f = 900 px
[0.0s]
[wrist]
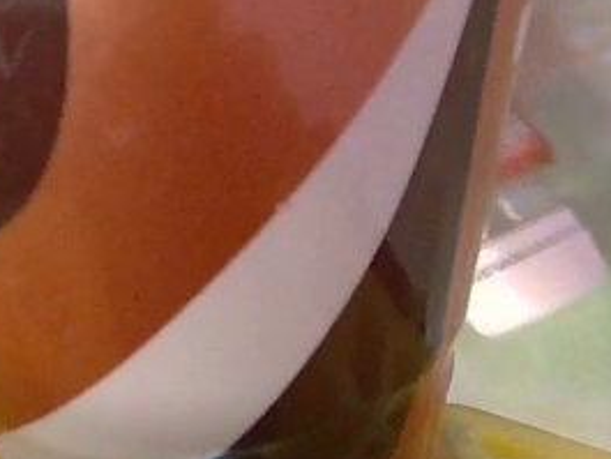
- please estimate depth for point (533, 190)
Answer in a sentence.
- The depth of point (533, 190) is 22.8 cm.
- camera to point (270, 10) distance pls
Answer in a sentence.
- The distance between the camera and point (270, 10) comes out to 4.8 cm.
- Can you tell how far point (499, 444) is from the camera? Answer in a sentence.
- The estimated depth of point (499, 444) from the camera is 8.6 cm.
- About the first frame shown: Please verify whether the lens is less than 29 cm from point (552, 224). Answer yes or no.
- Yes
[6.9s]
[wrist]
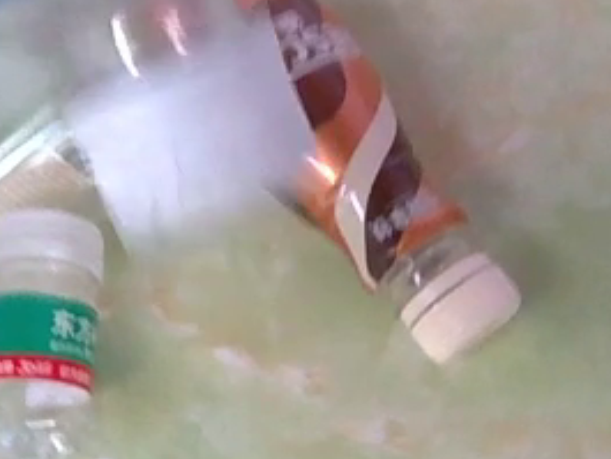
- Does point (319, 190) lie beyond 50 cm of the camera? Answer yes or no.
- No
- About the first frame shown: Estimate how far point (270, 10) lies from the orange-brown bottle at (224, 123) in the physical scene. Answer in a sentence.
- In the real scene, the orange-brown bottle at (224, 123) and point (270, 10) are separated by 0.7 cm, point to point.
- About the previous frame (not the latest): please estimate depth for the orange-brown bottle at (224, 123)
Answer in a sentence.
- From the lens, the orange-brown bottle at (224, 123) is about 5.0 cm away.
